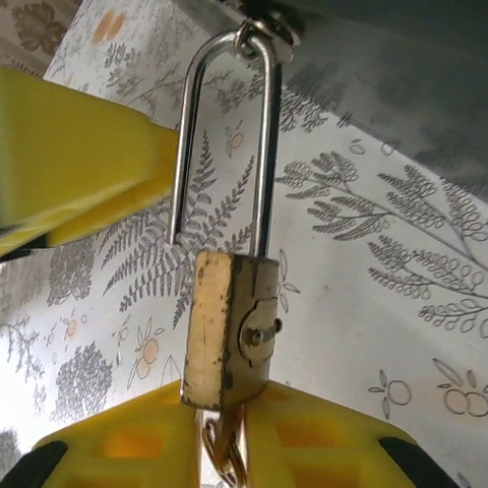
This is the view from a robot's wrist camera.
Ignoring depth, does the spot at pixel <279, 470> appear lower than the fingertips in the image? Yes.
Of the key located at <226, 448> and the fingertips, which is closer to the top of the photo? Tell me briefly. The fingertips are nearer the top of the photo than the key located at <226, 448>.
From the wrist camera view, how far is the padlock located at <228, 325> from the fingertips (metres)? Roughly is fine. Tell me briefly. roughly 0.03 metres
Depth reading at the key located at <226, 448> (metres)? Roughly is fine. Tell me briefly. About 0.08 metres.
